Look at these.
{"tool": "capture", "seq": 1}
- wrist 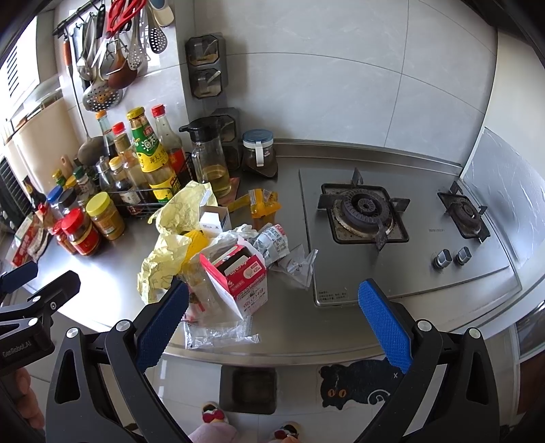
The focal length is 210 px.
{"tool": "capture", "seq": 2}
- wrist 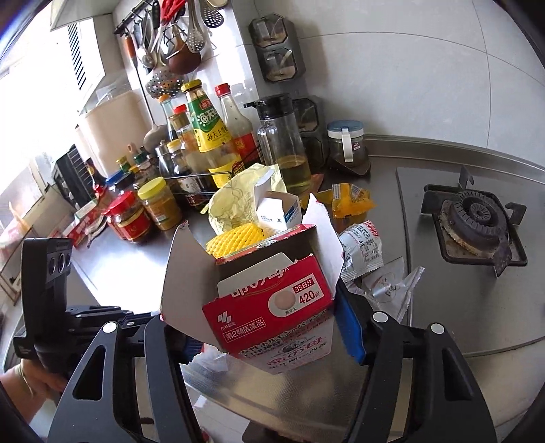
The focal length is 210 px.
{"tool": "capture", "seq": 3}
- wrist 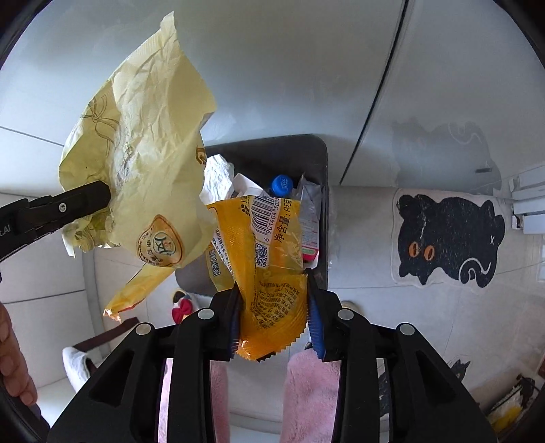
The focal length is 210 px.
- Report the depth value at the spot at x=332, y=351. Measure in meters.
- 0.061 m
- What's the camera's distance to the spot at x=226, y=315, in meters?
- 0.078 m
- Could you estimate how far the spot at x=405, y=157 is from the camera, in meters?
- 0.272 m
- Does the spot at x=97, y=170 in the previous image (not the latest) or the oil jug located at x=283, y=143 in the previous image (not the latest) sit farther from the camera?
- the spot at x=97, y=170 in the previous image (not the latest)
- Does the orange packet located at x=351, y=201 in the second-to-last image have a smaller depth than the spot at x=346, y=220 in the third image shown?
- yes
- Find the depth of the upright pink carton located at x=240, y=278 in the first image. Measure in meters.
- 0.249 m
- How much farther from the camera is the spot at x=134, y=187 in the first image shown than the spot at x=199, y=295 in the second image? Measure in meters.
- 0.332 m
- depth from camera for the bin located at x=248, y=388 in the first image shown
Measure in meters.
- 0.678 m
